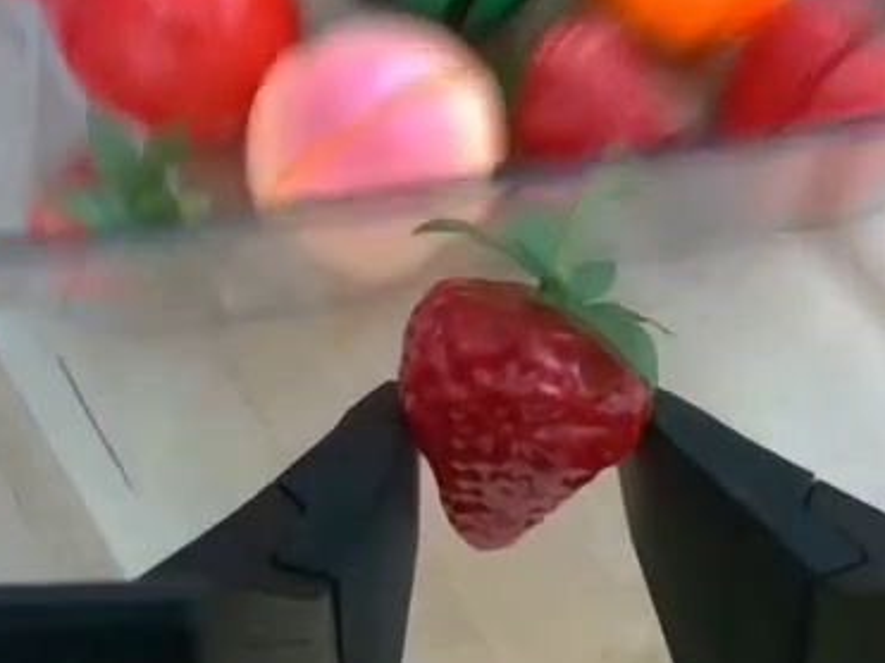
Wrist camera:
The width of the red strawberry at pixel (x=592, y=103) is 3.0 centimeters.
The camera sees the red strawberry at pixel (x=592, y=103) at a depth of 16.6 centimeters.
